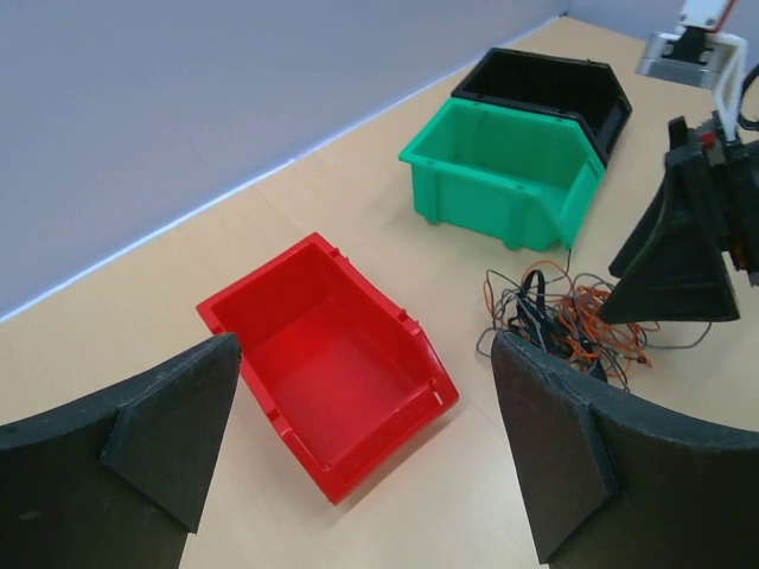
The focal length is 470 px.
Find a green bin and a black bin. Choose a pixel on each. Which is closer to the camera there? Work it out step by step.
Green bin: at (472, 186), depth: about 43.7 cm
Black bin: at (578, 89), depth: about 54.7 cm
Depths: 43.7 < 54.7
Answer: green bin
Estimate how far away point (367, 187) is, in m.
0.555
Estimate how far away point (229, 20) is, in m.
0.466
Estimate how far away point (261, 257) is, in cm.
50.3
